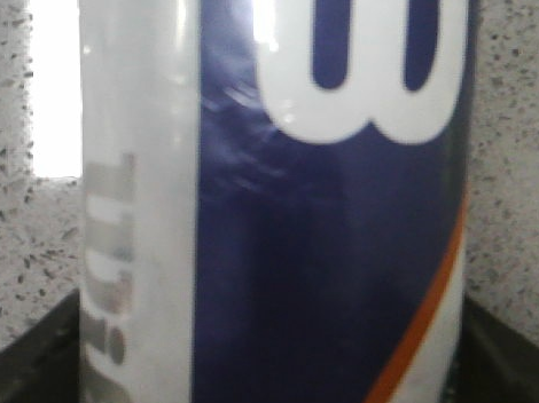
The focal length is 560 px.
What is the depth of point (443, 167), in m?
0.08
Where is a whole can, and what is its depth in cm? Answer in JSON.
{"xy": [278, 61], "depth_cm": 7.4}
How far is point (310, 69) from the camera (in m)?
0.07
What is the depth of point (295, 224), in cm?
7.6
